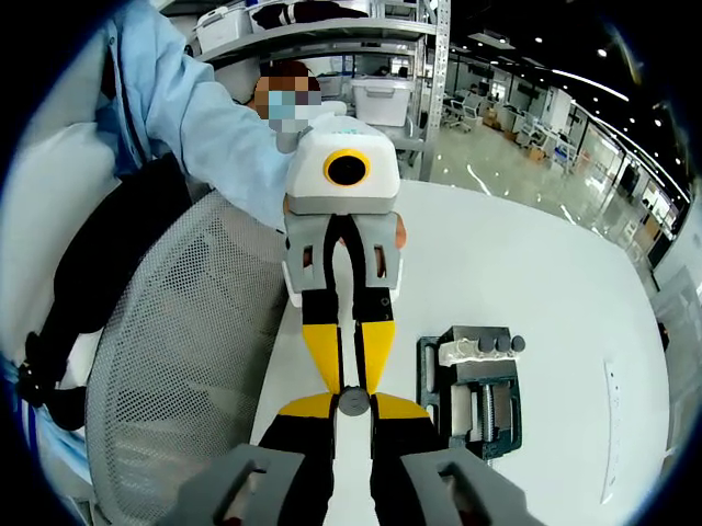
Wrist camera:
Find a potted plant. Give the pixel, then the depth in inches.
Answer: I can't answer that: there isn't a potted plant in the photo.
What is the distance between point x=455, y=326 and point x=245, y=193, measured point to point?
Answer: Somewhere around 10.7 in.
Does point x=242, y=307 lie beyond 8 in of the camera? Write 1 for yes and 0 for no.
Answer: 1
